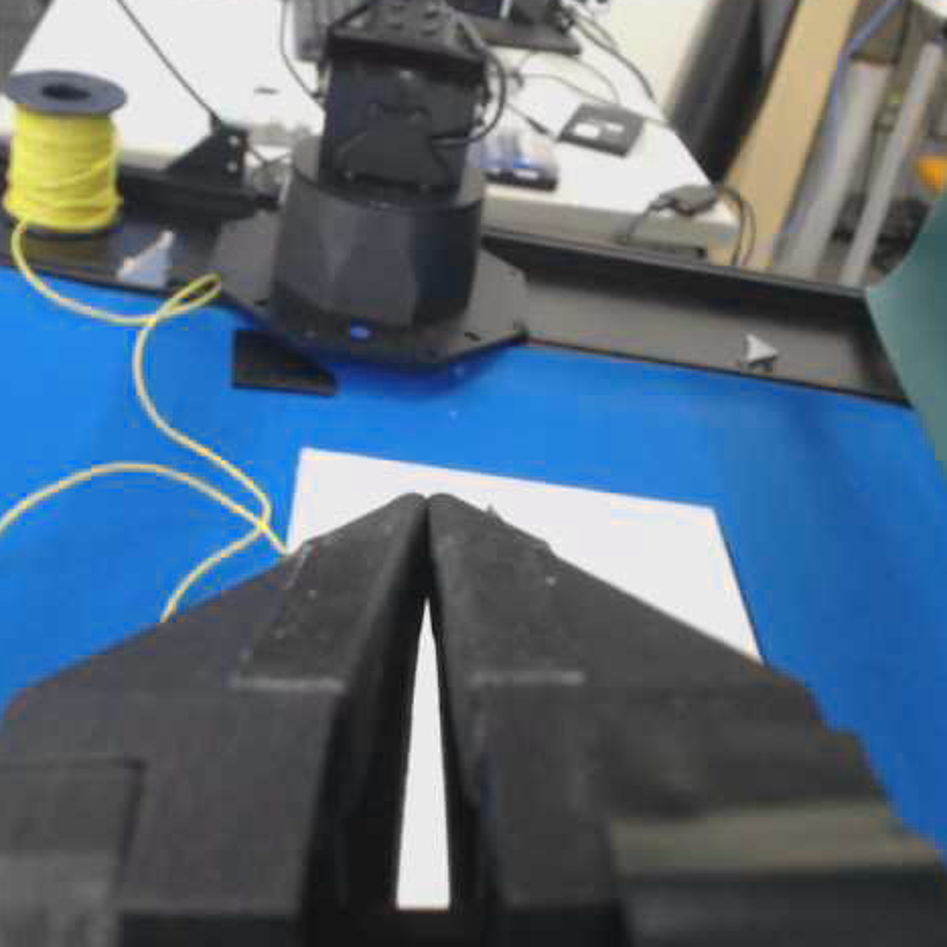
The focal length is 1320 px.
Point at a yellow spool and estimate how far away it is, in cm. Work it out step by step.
Pixel: (65, 144)
Edge pixels: (59, 236), (65, 72)
Apparent size = √((65 - 59)² + (236 - 72)²) = 164 px
Physical size ≈ 10.9 cm
Depth = focal length · physical size / apparent size = 1320 · 10.9 / 164 = 87.7 cm
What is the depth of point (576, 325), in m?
0.889
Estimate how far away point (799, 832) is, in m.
0.069
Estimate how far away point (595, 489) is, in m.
0.709
